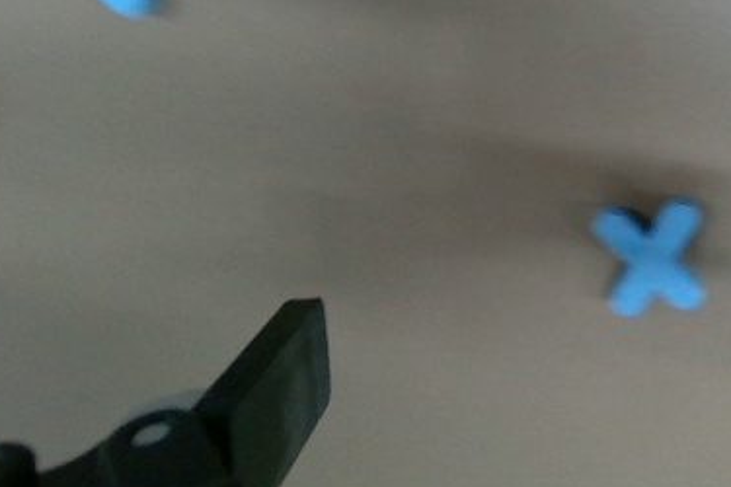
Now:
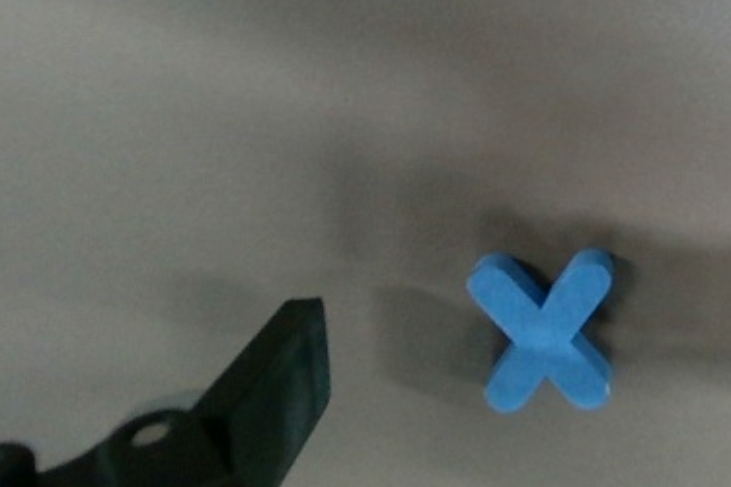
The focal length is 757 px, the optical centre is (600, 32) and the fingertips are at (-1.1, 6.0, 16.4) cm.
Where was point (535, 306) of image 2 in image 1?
[640, 239]
